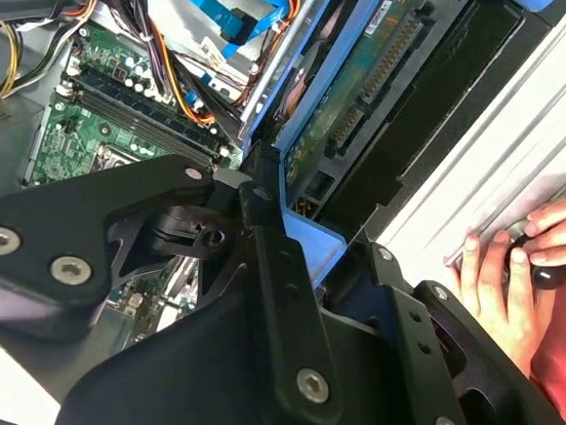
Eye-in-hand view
Prompt: I need to know if the ribbed metal table near x=521, y=138 is closer than 30 centimetres to the camera. (yes/no)
Response: No

Prompt: If I drew a straight line from the spot at x=329, y=258 to the ribbed metal table near x=521, y=138, how long would it be? Measure in centimetres. Round it. Use a full sentence.
Response: The vector from the spot at x=329, y=258 to the ribbed metal table near x=521, y=138 has a length of 36 centimetres.

Prompt: What's the 3D distance the spot at x=559, y=75 to the spot at x=357, y=243? Measure in centimetres. Round it. Use a full sentence.
Response: Measured in 3D, the distance from the spot at x=559, y=75 to the spot at x=357, y=243 is 35 centimetres.

Prompt: Depth order question: does the spot at x=175, y=310 come after the spot at x=357, y=243 going away from the camera? (yes/no)
Response: Yes

Prompt: How far away does the spot at x=158, y=365 sit from the point where this was shot? Measure in centimetres. Round it. Use a full sentence.
Response: The camera is separated from the spot at x=158, y=365 by 6 centimetres.

